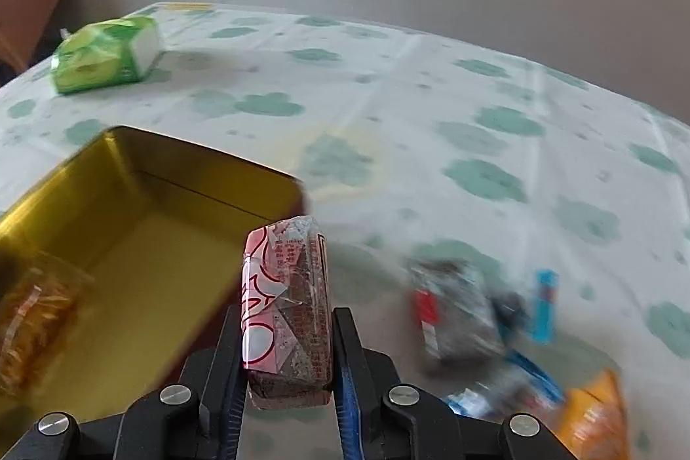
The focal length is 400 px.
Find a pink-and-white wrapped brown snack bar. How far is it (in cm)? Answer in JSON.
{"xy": [288, 301], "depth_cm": 10.3}
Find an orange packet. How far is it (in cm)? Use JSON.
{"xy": [597, 432], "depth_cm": 11.8}
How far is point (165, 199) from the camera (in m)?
0.299
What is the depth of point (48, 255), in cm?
25.3
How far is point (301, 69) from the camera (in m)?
0.431
